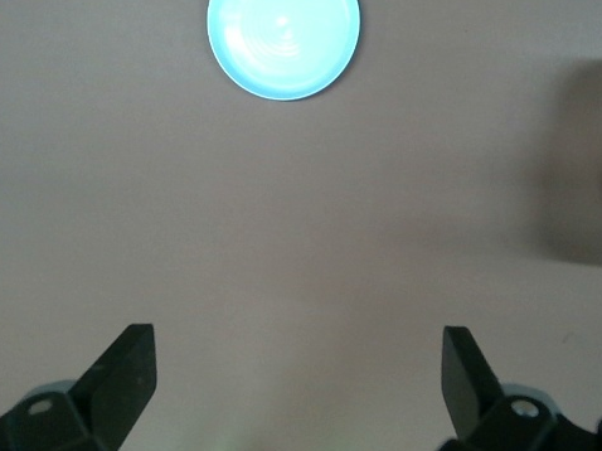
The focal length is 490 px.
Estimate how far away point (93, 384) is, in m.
0.115
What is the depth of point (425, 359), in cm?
66.3
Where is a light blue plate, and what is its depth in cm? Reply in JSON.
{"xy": [283, 22], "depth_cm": 59.9}
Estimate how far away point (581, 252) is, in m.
0.626
